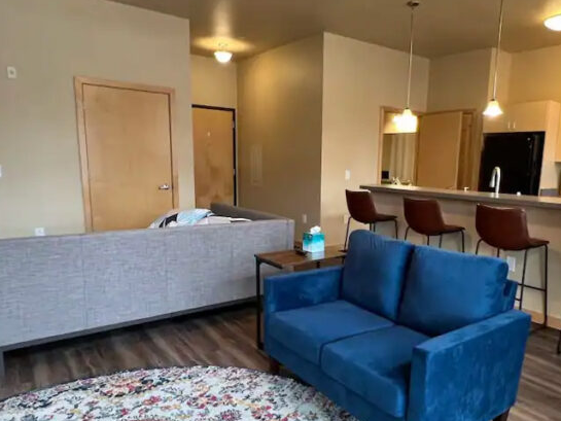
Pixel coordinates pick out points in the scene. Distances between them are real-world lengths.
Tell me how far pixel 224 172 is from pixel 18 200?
3.53 metres

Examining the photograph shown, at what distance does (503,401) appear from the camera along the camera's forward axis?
182cm

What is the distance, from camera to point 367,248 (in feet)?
8.17

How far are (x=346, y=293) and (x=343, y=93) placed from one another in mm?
3809

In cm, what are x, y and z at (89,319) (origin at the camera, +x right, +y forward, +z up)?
(-121, 296, -73)

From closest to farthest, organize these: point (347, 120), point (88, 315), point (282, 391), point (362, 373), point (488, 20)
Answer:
1. point (362, 373)
2. point (282, 391)
3. point (88, 315)
4. point (488, 20)
5. point (347, 120)

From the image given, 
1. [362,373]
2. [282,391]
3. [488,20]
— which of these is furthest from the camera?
[488,20]

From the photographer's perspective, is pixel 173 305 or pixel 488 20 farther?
pixel 488 20

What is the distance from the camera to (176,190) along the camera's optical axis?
5.53 m

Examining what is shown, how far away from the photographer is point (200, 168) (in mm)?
7717

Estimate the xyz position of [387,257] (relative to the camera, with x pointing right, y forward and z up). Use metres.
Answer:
(0.63, 2.34, -0.28)

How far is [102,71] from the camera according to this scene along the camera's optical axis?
5.02m

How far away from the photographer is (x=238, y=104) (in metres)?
7.69

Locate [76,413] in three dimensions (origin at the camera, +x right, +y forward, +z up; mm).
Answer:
(-1005, 2282, -1039)

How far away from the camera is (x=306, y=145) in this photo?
595 centimetres

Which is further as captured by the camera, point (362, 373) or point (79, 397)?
point (79, 397)

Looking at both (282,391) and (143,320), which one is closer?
(282,391)

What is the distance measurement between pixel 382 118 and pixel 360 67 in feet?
2.59

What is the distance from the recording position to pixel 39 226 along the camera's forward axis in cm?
487

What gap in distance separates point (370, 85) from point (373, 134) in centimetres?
67

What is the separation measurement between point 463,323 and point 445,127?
193 inches

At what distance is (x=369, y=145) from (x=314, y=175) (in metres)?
0.97

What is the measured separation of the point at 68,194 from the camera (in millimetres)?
4979
